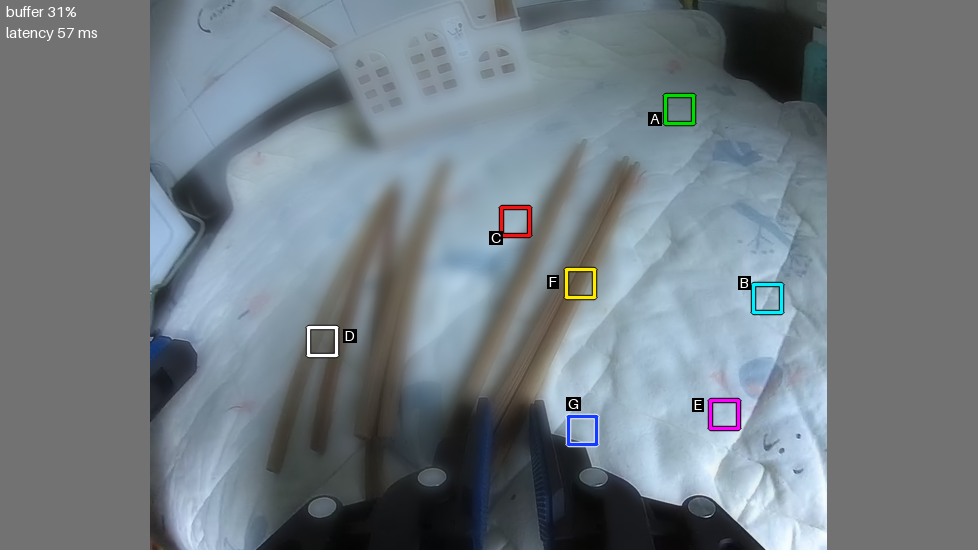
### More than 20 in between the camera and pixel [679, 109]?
Nope.

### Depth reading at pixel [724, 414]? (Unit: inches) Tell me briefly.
About 4.0 in from the camera.

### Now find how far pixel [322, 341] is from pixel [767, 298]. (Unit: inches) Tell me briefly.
The distance is about 9.3 in.

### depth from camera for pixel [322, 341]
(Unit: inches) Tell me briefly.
The camera is 7.5 in from pixel [322, 341].

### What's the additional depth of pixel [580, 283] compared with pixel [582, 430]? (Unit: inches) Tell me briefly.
About 1.7 in further away.

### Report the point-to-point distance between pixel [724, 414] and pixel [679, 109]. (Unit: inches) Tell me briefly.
Roughly 11.7 in.

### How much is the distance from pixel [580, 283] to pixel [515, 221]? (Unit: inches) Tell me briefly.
I'd say 2.7 in.

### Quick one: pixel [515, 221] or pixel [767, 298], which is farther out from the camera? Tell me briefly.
It's pixel [515, 221].

